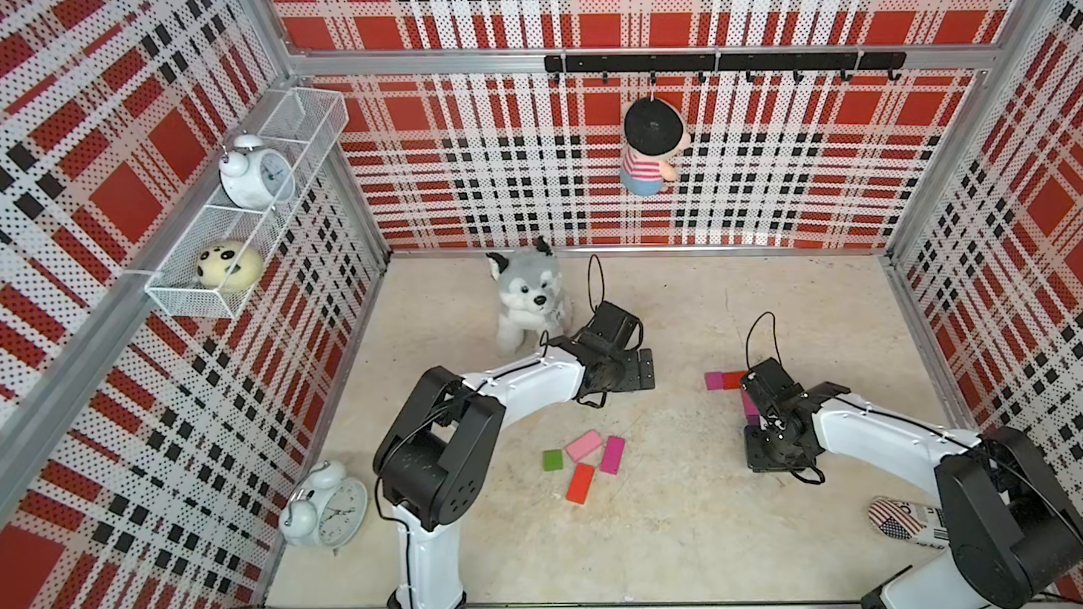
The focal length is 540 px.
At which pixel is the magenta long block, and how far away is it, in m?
(613, 453), 0.934 m
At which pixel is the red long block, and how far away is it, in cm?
(583, 476), 90.1 cm
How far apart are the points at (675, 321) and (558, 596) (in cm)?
54.5
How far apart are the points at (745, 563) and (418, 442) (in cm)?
54.9
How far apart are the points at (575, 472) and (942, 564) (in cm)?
53.4
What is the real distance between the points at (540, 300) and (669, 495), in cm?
39.1
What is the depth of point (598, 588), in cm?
80.4
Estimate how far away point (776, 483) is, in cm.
90.1
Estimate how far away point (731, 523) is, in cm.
86.0
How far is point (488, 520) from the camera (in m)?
0.87
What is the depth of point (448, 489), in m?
0.50
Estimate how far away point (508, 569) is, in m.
0.82
